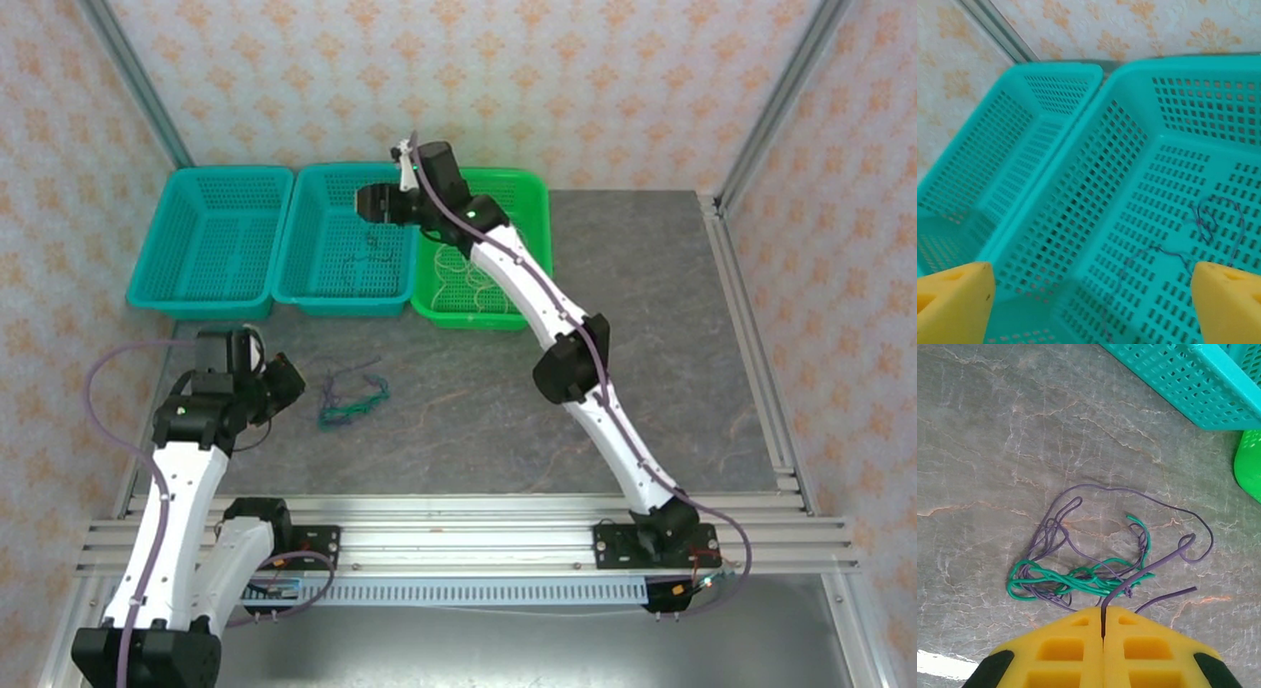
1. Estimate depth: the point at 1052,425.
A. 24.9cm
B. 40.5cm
A.
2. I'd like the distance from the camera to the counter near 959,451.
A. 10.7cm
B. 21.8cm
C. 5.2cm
B.
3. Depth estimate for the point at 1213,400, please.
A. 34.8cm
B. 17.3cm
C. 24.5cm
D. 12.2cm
C.
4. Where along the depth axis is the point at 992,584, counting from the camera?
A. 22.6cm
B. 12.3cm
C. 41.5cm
A.
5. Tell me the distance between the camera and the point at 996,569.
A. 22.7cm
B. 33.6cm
A.
